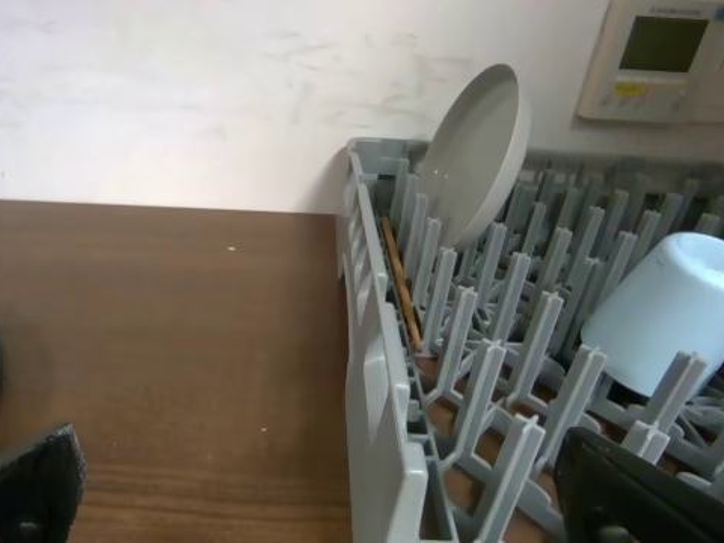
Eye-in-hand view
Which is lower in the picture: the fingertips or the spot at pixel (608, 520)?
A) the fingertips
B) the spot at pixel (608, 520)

B)

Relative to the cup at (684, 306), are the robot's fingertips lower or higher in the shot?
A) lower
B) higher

A)

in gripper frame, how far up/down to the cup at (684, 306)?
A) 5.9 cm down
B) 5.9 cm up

A)

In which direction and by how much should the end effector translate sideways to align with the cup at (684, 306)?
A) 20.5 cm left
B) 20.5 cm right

B)

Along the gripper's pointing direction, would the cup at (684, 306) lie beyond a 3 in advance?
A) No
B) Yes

B)

